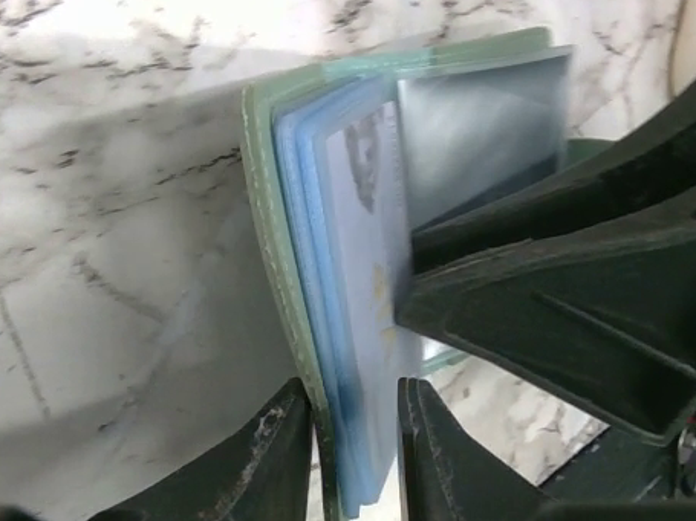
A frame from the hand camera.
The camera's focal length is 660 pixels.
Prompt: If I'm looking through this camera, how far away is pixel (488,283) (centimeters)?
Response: about 17.1 centimeters

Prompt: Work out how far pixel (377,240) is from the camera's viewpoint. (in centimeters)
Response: about 16.2 centimeters

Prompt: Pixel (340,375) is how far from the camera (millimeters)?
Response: about 139 millimeters

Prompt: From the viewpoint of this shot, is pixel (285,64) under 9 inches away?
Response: yes

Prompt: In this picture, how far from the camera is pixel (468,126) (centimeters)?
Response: about 20.2 centimeters

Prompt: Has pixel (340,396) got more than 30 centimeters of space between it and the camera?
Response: no

